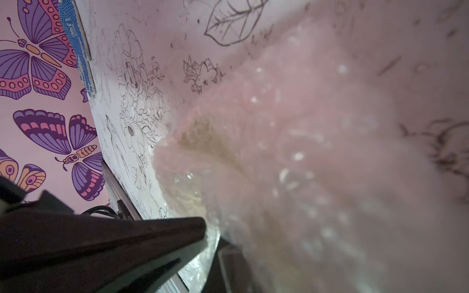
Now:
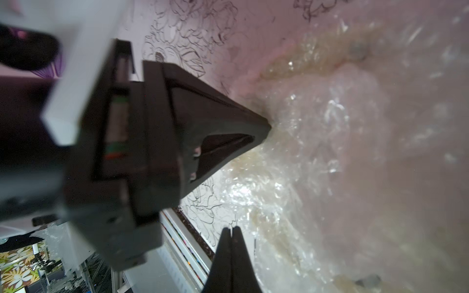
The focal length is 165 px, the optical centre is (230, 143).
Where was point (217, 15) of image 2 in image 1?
[152, 97]
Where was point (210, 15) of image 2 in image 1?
[148, 97]
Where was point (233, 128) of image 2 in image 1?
moved
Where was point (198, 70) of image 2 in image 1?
[153, 141]
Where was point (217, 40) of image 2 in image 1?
[157, 117]
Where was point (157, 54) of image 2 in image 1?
[128, 127]
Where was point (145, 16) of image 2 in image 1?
[116, 98]
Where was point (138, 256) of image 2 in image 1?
moved
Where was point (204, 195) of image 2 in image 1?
hidden
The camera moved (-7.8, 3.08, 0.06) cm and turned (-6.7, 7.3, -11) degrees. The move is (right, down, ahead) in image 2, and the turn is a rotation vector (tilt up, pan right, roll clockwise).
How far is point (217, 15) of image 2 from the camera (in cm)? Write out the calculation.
Same point in image 1: (152, 97)
Lens distortion: small, but non-square pixels can throw off triangulation
Estimated depth ≈ 15.3 cm
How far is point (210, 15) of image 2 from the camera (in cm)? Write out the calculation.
Same point in image 1: (148, 97)
Lens distortion: small, but non-square pixels can throw off triangulation
Estimated depth ≈ 15.8 cm
